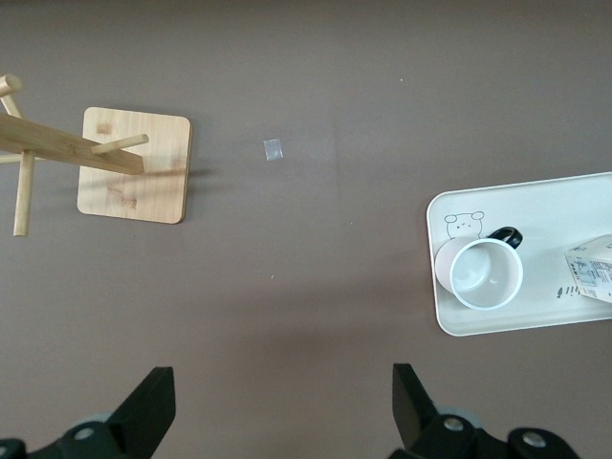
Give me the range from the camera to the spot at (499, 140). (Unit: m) 0.552 meters
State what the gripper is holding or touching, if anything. The gripper isn't holding or touching anything.
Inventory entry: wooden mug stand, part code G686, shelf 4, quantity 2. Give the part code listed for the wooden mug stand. The part code listed is G686.
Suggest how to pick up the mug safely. Grip it gently and keep it upright.
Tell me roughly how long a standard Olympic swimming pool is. A standard Olympic swimming pool is 50 metres long.
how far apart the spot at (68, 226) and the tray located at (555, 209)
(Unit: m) 0.745 meters
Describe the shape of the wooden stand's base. Square with rounded corners.
